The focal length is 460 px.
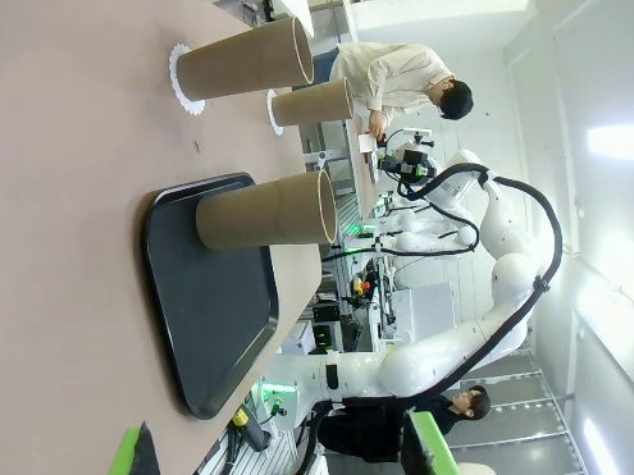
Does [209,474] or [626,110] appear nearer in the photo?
[209,474]

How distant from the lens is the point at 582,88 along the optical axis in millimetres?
3406

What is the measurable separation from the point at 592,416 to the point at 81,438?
14.550ft

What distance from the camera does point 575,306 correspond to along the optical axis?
3904mm

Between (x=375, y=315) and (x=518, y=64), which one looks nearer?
(x=375, y=315)

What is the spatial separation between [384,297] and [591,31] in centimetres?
273.7

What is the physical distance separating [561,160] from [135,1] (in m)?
4.455

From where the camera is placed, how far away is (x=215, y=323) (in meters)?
0.560

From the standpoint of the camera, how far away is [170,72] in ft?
1.718

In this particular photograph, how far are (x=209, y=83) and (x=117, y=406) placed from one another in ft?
1.257

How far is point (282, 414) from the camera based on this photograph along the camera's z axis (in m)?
1.048

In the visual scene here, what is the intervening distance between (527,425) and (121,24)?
4614 mm

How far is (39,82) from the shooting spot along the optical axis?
0.309m

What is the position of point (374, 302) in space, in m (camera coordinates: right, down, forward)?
(0.366, 0.408, 2.890)

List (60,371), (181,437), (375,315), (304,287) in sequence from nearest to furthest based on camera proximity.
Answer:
1. (60,371)
2. (181,437)
3. (304,287)
4. (375,315)

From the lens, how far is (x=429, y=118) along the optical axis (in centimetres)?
523.4

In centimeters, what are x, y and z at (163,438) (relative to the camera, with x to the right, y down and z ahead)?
(-15.3, 20.1, 41.7)

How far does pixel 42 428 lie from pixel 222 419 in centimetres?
30.1

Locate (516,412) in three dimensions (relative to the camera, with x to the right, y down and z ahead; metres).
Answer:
(2.022, 1.707, 4.107)

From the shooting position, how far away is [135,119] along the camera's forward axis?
1.450ft

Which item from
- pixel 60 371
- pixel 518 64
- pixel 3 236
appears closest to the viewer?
pixel 3 236

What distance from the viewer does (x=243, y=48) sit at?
0.510 meters
